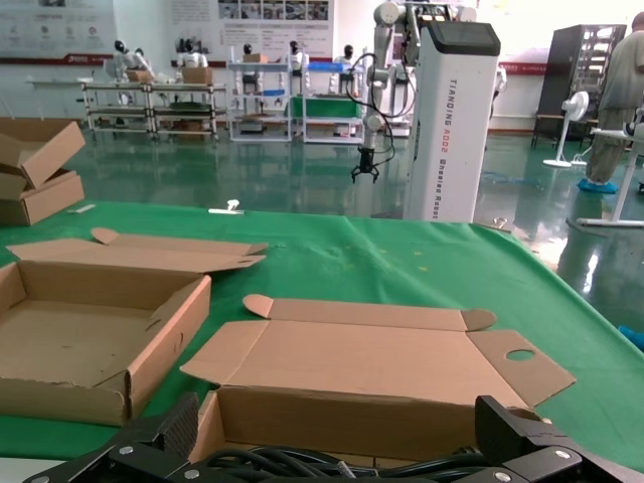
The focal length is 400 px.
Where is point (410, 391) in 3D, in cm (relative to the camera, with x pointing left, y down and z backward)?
(-7.4, 12.8, -33.7)

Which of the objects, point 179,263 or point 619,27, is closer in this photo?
point 179,263

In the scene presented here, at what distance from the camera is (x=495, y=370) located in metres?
0.385

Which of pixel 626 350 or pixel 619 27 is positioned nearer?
pixel 626 350

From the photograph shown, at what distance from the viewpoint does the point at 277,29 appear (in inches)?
184.41

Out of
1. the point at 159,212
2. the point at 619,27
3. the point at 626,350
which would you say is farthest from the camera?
the point at 619,27

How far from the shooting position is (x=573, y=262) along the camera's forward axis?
236.0 centimetres

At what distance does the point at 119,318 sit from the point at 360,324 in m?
0.316

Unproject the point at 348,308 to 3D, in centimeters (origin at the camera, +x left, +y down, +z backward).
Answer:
(-3.5, 9.1, -54.7)

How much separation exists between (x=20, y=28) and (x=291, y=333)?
612.0 centimetres

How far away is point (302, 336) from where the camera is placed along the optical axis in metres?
0.458

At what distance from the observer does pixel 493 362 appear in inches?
15.87

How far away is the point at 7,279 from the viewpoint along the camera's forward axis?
0.512m

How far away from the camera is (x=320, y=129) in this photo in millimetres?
5049

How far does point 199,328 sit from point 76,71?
563.7cm

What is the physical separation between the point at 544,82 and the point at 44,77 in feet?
20.980

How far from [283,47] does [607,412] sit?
5091 mm

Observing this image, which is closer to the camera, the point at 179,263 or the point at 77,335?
the point at 77,335

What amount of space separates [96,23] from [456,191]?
497.6 cm

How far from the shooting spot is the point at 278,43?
15.524ft

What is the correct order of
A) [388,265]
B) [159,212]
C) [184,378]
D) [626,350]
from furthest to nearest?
[159,212] > [388,265] > [626,350] > [184,378]

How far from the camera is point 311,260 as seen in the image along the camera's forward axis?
70.8 centimetres

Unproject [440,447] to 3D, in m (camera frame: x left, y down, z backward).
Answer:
(-0.099, 0.173, -0.331)
